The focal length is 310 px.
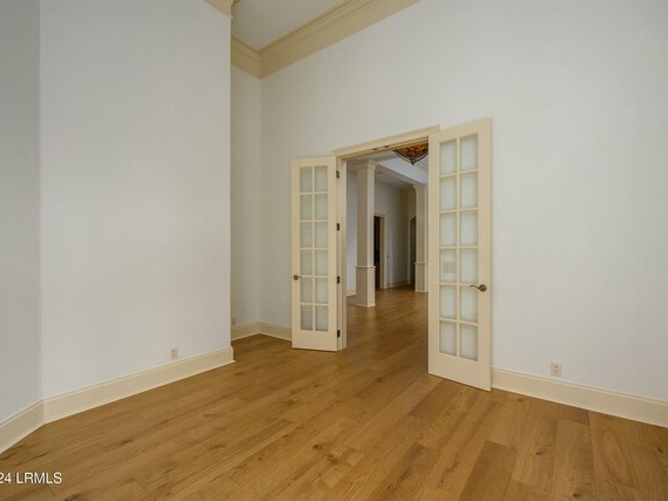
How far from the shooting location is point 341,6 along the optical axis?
381 centimetres

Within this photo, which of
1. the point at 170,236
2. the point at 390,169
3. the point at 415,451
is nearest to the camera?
the point at 415,451

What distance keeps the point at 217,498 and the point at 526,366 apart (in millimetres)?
2563

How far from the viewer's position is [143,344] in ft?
9.70

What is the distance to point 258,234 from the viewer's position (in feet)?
16.0

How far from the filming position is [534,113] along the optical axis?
2.64 meters

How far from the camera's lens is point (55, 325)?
246 centimetres

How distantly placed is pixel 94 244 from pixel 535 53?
162 inches

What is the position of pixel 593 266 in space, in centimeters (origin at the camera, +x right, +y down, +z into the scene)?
(208, 13, 240)

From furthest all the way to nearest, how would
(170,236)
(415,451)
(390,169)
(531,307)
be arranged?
(390,169) > (170,236) > (531,307) > (415,451)

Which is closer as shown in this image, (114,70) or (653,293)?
(653,293)

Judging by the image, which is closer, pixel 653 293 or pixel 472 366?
pixel 653 293

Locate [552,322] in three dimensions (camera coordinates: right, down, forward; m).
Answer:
(1.87, 0.61, 2.58)

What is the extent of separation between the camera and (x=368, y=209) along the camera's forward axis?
760 cm

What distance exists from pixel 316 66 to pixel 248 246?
2.72 meters

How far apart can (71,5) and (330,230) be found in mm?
3027

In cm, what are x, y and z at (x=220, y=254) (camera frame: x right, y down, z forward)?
(-131, 4, 361)

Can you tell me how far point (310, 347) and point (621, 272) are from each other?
3260 mm

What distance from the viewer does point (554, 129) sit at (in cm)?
255

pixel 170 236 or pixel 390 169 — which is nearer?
pixel 170 236

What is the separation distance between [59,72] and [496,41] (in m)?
3.71

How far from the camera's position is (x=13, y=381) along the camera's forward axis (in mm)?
2182

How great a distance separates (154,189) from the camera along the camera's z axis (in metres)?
3.03
